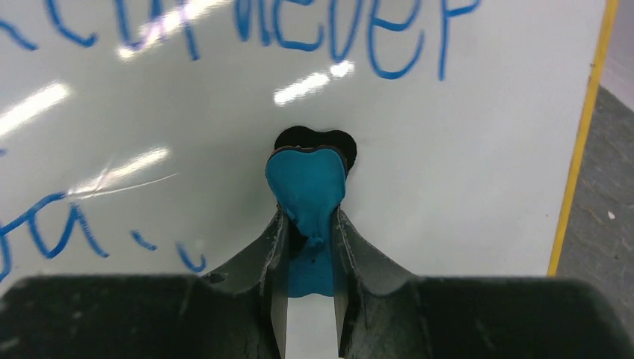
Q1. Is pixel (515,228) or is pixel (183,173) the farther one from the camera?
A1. pixel (515,228)

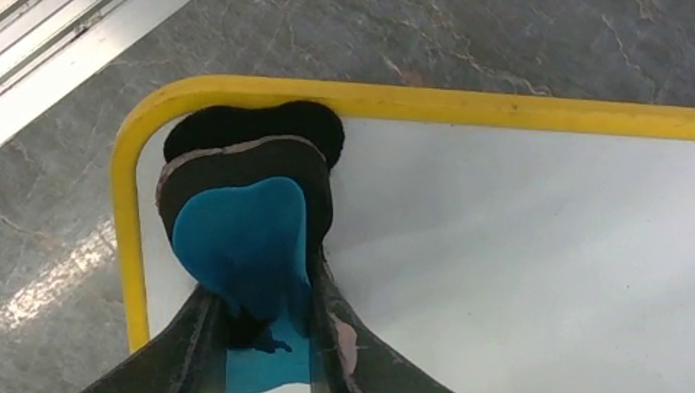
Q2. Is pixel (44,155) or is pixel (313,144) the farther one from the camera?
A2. pixel (44,155)

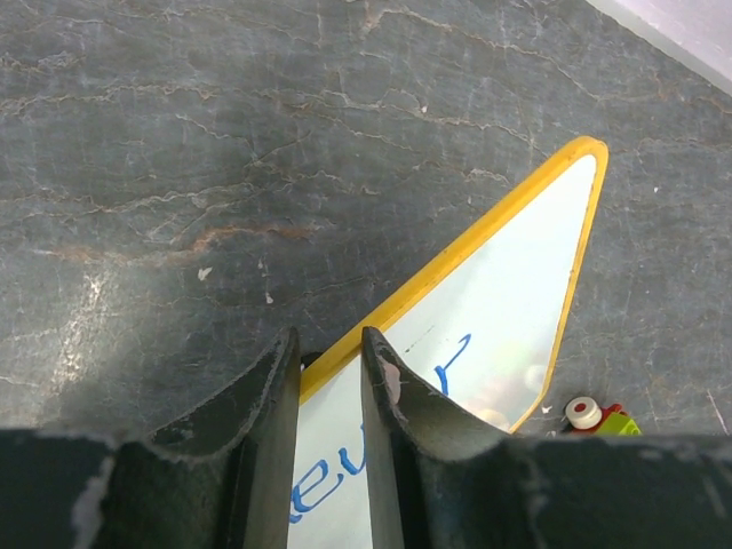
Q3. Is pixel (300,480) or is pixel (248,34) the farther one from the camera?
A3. pixel (248,34)

